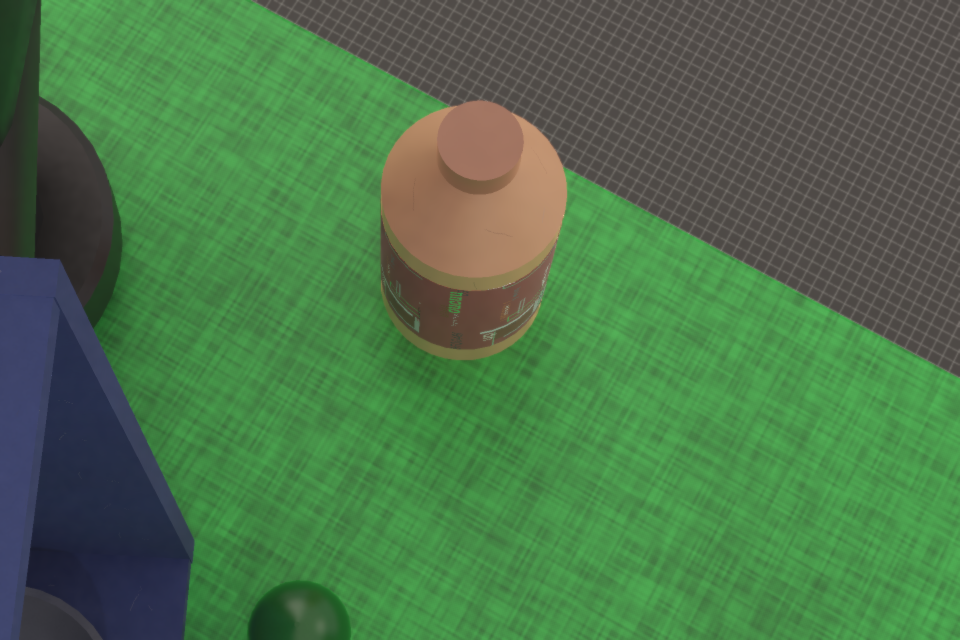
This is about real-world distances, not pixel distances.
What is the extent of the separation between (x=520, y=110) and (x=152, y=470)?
909 mm

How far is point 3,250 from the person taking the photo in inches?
24.61

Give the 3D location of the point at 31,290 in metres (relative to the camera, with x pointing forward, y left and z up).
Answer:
(0.424, 0.103, 0.007)

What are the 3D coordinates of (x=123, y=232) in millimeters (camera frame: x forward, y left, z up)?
(777, 150, 37)

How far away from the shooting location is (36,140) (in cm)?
66.3

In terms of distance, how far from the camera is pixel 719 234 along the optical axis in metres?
1.451

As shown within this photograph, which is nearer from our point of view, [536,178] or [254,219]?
[536,178]

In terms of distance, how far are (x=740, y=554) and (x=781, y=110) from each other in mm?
797

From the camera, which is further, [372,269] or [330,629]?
[372,269]

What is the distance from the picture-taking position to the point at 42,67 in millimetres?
799

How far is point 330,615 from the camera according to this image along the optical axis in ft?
2.285

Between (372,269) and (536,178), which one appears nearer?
(536,178)

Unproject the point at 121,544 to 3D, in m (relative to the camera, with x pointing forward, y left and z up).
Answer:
(0.704, 0.137, -0.086)

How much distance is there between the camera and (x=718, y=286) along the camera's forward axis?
0.783 metres

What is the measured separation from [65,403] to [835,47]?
1102 mm

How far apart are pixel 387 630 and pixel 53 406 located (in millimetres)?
250

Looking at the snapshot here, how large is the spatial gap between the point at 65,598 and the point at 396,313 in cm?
17.2

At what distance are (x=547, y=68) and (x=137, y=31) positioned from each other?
2.347 feet

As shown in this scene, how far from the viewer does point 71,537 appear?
0.696 meters

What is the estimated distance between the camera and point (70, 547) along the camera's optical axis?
71.5 cm

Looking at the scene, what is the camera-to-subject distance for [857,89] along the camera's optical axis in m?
1.496
